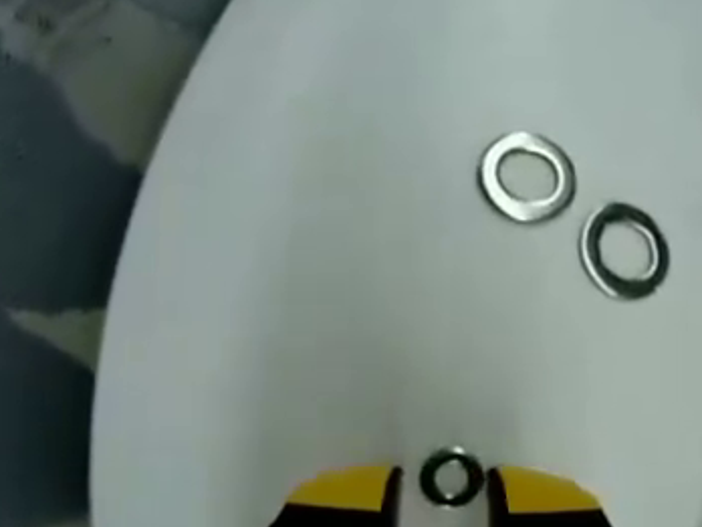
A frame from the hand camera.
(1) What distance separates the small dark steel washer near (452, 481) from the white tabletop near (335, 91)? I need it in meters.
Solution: 0.148 m
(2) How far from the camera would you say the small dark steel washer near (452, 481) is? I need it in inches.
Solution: 4.5 in
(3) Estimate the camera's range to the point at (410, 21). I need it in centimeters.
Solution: 17.0 cm
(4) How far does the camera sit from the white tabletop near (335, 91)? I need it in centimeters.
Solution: 16.4 cm
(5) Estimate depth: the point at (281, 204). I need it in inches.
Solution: 6.0 in
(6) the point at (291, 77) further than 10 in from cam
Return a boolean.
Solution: false
